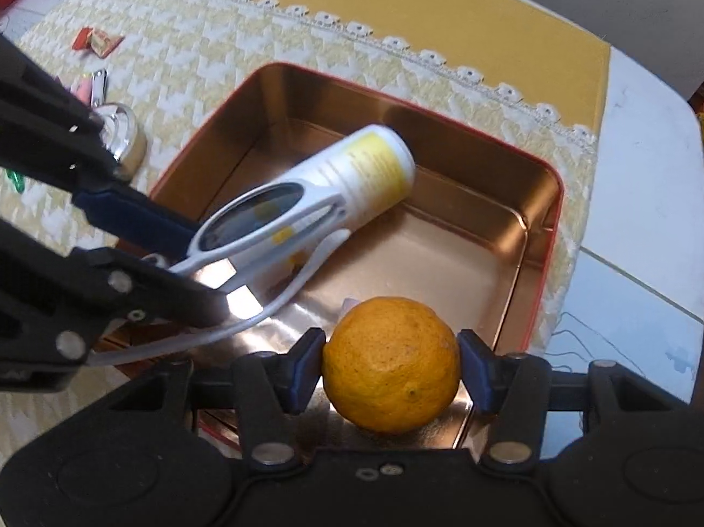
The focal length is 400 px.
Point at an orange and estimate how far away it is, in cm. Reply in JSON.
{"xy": [390, 359], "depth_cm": 11.8}
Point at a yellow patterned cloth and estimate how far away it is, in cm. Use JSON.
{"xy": [207, 5], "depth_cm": 32.1}
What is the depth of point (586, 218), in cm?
25.5
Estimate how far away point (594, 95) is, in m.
0.311
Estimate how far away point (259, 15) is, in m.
0.314
